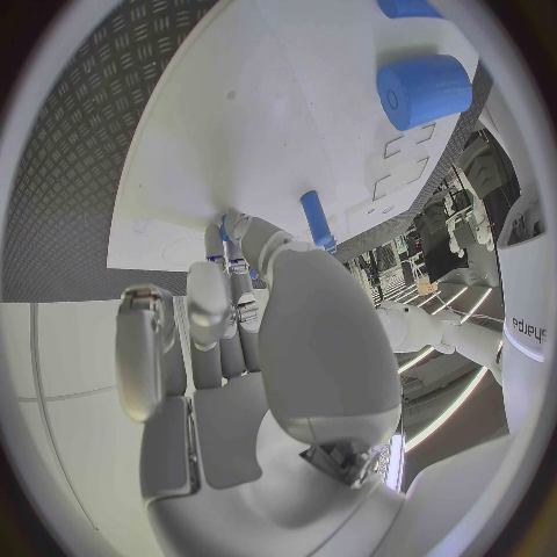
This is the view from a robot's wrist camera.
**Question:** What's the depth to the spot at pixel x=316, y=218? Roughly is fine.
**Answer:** Estimated at 13 cm.

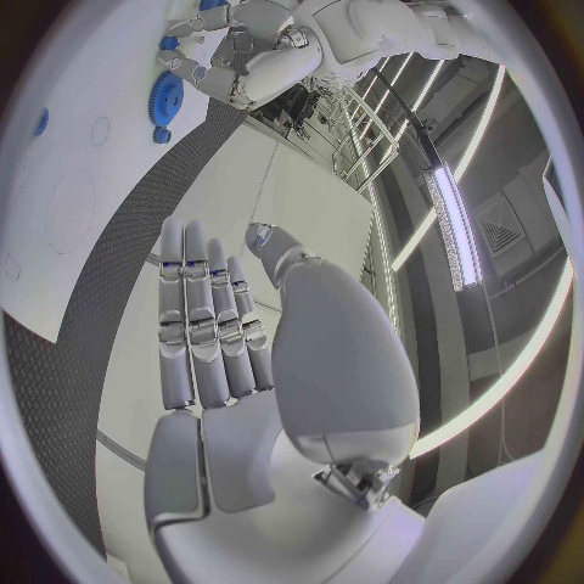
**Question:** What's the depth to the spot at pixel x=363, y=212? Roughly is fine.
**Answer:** Estimated at 117 cm.

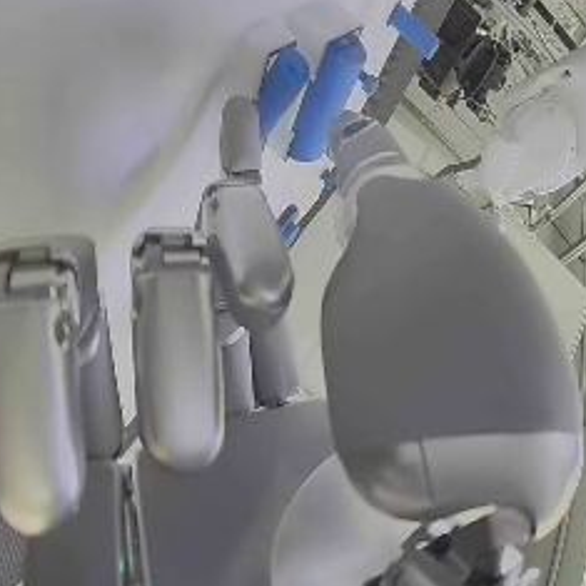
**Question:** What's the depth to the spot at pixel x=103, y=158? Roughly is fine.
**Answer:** Estimated at 9 cm.

